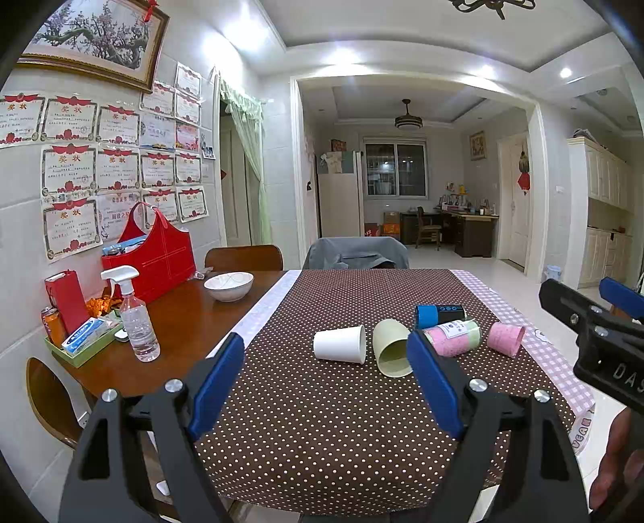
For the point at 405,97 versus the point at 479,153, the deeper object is the point at 479,153.
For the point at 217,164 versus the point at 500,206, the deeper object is the point at 500,206.
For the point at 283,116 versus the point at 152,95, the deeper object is the point at 283,116.
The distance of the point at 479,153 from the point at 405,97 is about 1.8 m.
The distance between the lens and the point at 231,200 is 2.4 m.
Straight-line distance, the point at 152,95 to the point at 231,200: 1.6 m.
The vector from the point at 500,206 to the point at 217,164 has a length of 4.0 m.
